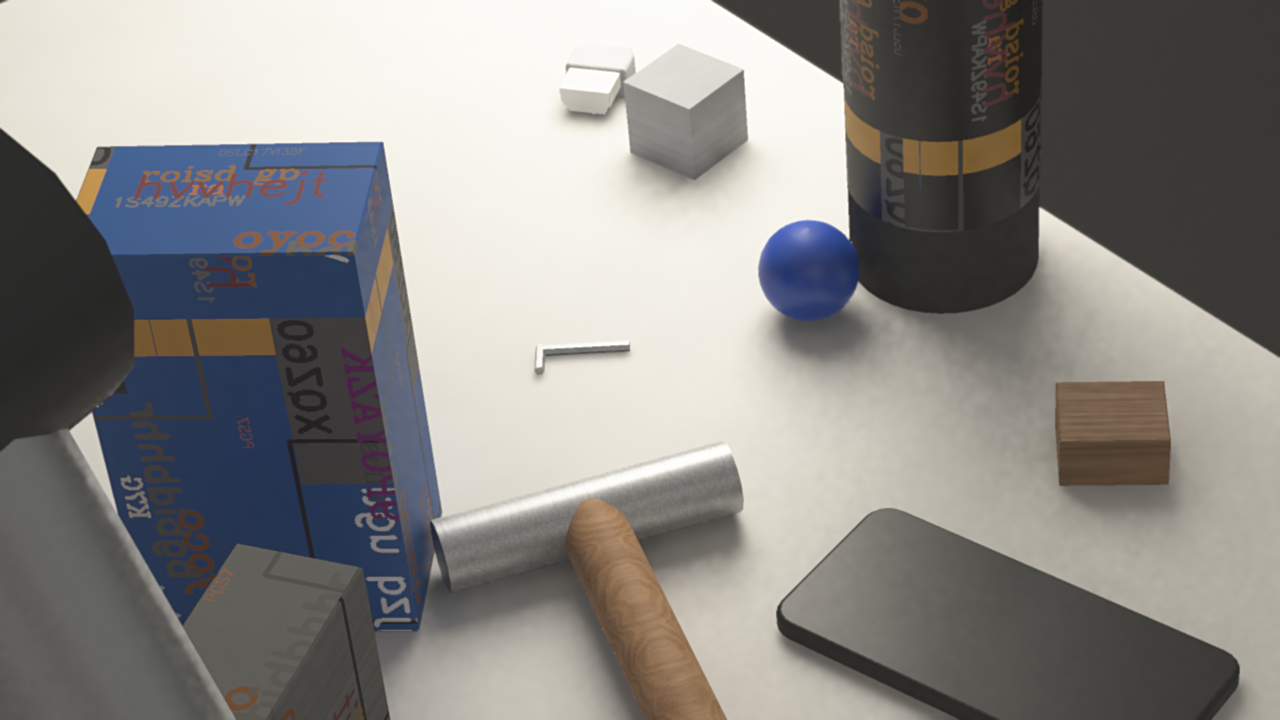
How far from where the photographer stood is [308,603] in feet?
2.54

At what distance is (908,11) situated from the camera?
3.448 ft

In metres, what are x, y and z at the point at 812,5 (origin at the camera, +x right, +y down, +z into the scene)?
(0.153, -0.314, 2.554)

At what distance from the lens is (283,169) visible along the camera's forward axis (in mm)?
951

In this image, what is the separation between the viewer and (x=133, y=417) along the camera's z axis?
3.160 ft

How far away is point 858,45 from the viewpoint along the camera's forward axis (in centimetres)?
107.8

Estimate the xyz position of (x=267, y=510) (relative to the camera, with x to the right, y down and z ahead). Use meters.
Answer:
(-0.127, 0.051, 0.985)

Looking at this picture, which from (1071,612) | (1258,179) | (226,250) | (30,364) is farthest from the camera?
(1258,179)

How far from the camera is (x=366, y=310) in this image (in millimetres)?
930

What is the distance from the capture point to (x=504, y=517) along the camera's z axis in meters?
1.02

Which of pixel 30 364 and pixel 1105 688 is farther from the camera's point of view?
pixel 1105 688

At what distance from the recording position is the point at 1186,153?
2337mm

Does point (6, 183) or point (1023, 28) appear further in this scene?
point (1023, 28)

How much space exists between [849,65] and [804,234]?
69 millimetres

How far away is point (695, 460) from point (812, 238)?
123 mm

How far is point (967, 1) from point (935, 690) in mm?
254

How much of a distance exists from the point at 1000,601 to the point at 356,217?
26.0 cm
